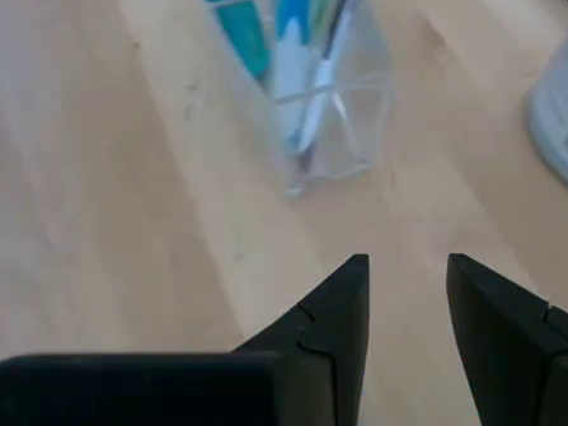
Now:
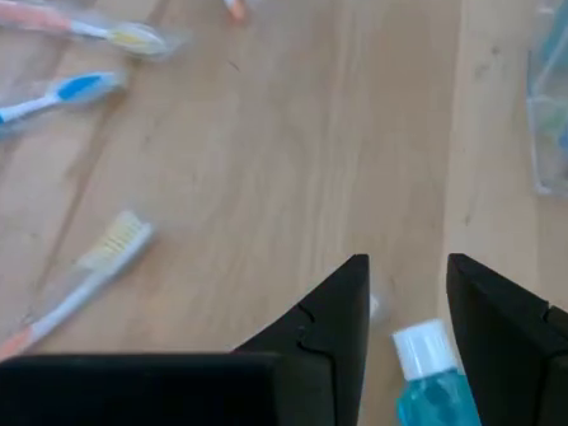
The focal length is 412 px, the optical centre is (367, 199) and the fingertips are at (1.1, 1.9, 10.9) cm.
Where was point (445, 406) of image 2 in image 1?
out of view
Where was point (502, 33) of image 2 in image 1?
[192, 71]
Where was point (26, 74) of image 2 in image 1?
out of view
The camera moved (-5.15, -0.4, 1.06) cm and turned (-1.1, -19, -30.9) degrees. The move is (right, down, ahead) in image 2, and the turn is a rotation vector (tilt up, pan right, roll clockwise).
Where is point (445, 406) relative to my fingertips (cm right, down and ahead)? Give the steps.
Match in image 1: out of view, so can't triangulate
Depth ≈ 15.5 cm
Right of the camera = (x - centre x) × depth / focal length = (445 - 367) × 15.5 / 412 = 2.9 cm
Down from the camera = (y - centre y) × depth / focal length = (406 - 199) × 15.5 / 412 = 7.8 cm
Offset = (right, down, depth) - fingertips = (2.9, 7.8, 15.5) - (1.1, 1.9, 10.9) = (1.8, 5.9, 4.6) cm
Between the fingers? no
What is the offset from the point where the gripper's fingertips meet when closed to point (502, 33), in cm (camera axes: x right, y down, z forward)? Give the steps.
Match in image 1: (192, 71)
Lens distortion: small
With the camera's turn undone = (192, 71) rotated by (1.1, 19, 30.9) degrees = (418, 36)
Disparity in x = 418 - 502 = -84 px
Pixels from centre = 418 - 367 = 51 px
Depth = (focal length × move right - pixels from centre × move ahead) / disparity = (412 × (-5.15) - 51 × 1.06) / (-84) = (-2121.8 - 54.06) / (-84) = -2175.86 / (-84) = 25.9 cm
Right of the camera = (x - centre x) × depth / focal length = (502 - 367) × 25.9 / 412 = 8.5 cm
Down from the camera = (y - centre y) × depth / focal length = (33 - 199) × 25.9 / 412 = -10.4 cm
Offset = (right, down, depth) - fingertips = (8.5, -10.4, 25.9) - (1.1, 1.9, 10.9) = (7.4, -12.3, 15.0) cm
Between the fingers? no
